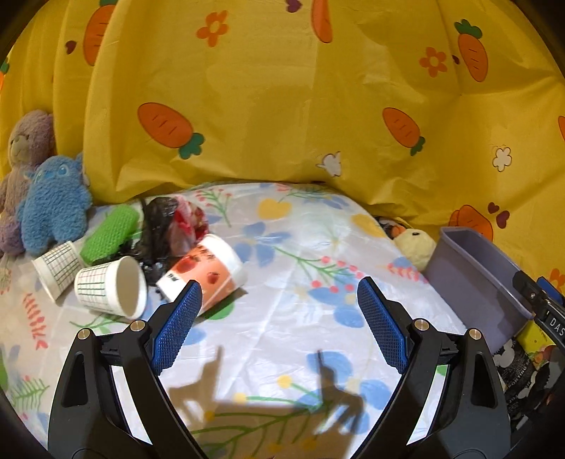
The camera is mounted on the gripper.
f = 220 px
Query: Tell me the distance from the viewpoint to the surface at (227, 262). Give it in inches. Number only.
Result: 8.3
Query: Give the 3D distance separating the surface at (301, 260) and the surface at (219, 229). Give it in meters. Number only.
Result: 0.146
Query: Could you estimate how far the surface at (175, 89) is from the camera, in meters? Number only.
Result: 0.328
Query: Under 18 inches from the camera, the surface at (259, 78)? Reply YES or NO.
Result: YES
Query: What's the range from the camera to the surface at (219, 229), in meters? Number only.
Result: 0.351
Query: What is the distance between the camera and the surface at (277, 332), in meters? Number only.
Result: 0.207
